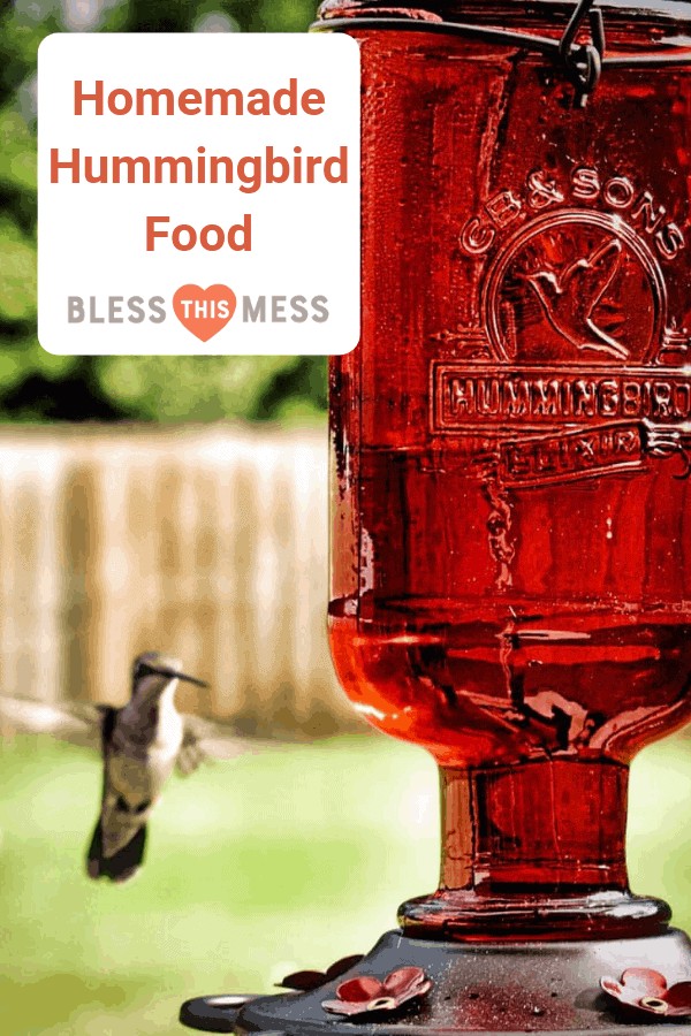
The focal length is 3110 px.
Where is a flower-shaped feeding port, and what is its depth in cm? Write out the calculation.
Position in the image: (379, 992)
Edge pixels: (321, 1005), (431, 980)
Span in pixels = √((431 − 321)² + (1005 − 980)²) = 113 px
Physical span ≈ 2.9 cm
Depth = focal length × physical span / span in pixels = 3110 × 2.9 / 113 = 79.8 cm
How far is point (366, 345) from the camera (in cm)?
82.1
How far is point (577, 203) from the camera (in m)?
0.82
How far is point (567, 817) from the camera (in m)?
0.83
